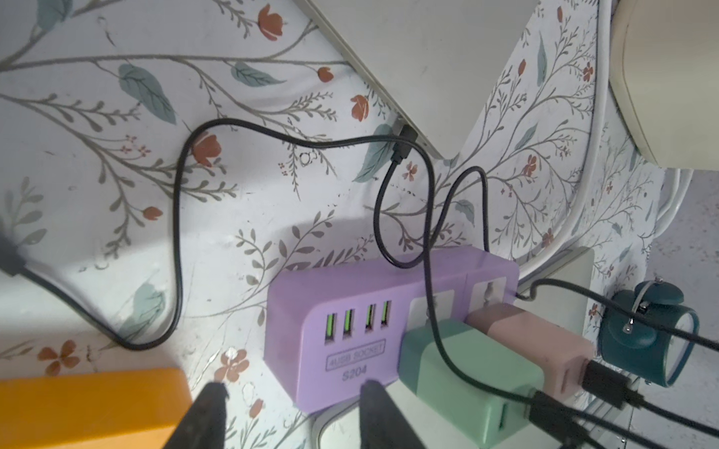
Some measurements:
Distance from camera: which is greater, point column 8, row 73 or point column 140, row 318? Point column 140, row 318.
Compare point column 488, row 60 with point column 124, row 34: which one is closer to the camera? Point column 124, row 34.
distance camera point column 560, row 276 ~30.8 cm.
How far into the scene is point column 653, row 290, counting from the camera? ~42.5 cm.
